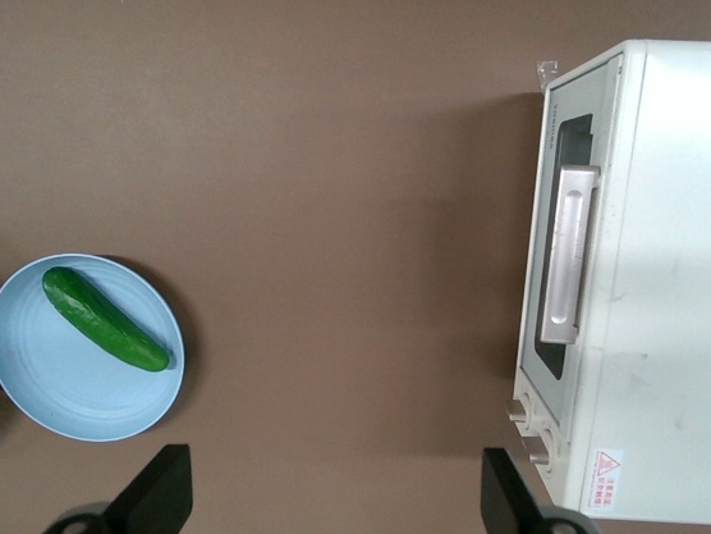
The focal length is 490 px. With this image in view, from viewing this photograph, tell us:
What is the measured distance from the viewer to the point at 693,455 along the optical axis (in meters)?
0.361

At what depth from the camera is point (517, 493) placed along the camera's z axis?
0.353 feet

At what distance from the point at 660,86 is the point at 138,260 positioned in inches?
20.64

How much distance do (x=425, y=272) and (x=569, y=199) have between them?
22.6cm

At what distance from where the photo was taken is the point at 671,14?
0.488 metres

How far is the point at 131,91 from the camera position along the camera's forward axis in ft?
1.746

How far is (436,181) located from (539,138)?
117mm

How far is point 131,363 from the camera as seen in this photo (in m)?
0.556

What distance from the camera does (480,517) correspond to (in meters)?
0.617

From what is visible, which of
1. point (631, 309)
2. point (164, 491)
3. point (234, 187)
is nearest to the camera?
point (164, 491)

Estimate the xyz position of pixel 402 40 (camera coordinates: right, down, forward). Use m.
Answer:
(0.048, -0.233, 0.509)

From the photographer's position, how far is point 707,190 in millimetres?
323

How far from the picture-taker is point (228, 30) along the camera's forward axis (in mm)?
515

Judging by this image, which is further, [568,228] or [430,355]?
[430,355]

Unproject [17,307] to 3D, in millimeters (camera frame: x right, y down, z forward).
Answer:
(-387, 47, 575)

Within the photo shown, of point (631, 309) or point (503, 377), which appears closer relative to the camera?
point (631, 309)

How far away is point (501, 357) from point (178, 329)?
0.373 meters

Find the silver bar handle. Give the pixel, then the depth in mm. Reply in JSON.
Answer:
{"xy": [569, 267], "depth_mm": 358}
